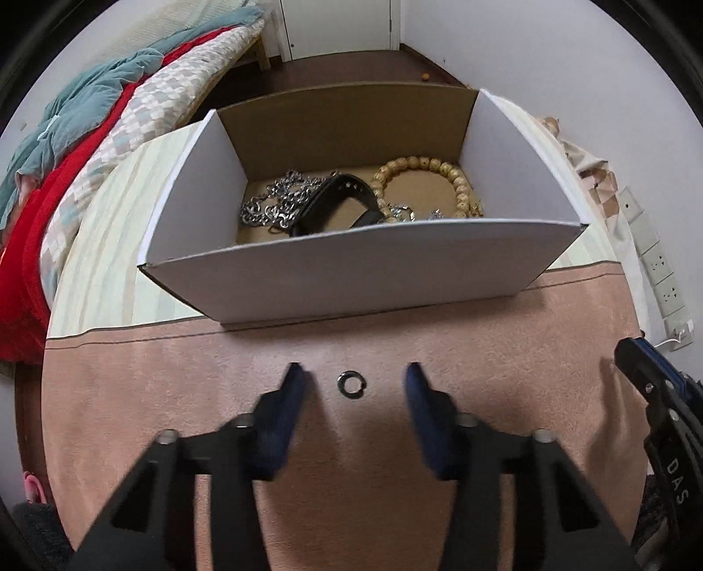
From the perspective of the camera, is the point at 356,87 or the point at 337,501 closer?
the point at 337,501

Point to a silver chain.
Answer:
(275, 207)

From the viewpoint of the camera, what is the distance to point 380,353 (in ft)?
0.439

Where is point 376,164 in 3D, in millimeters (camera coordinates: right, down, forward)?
(18, -101, 184)

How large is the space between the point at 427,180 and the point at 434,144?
0.097 feet

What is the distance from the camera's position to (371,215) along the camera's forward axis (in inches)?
5.00

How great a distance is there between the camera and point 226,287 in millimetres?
99

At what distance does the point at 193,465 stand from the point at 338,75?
180.2 cm

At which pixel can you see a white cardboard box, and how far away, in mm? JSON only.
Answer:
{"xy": [360, 268], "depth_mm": 97}

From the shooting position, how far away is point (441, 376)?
0.417 ft

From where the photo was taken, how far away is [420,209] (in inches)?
6.57

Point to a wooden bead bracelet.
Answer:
[422, 164]

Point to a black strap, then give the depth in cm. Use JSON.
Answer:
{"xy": [338, 207], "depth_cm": 17.0}

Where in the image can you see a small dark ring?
(350,383)

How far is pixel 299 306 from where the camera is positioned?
0.410 feet

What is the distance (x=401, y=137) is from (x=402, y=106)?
25mm

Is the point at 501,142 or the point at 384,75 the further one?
the point at 384,75

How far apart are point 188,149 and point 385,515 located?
0.211 meters

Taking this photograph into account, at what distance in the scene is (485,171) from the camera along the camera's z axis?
150mm

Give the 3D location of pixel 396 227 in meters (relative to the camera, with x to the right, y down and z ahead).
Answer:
(0.013, -0.021, 0.077)

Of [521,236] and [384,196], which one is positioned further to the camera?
[384,196]

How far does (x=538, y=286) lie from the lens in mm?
143
